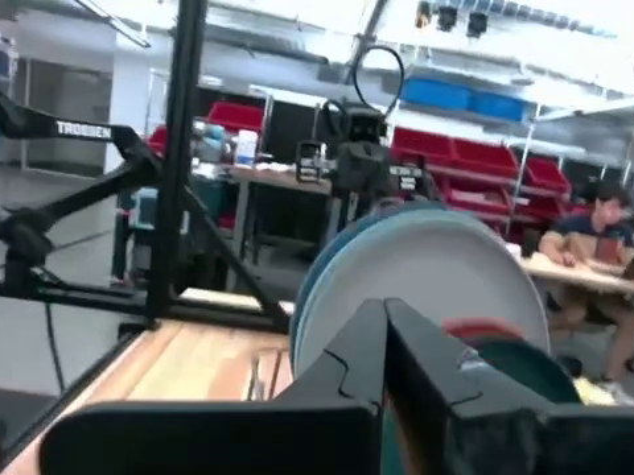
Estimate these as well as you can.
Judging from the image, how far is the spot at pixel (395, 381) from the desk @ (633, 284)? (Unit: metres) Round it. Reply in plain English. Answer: It's about 2.6 metres.
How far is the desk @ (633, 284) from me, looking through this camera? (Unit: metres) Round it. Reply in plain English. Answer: Estimated at 2.1 metres.
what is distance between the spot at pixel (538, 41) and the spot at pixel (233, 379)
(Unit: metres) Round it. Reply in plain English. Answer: About 4.5 metres, straight-line.
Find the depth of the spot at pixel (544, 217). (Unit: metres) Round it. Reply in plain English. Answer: 3.5 metres from the camera.
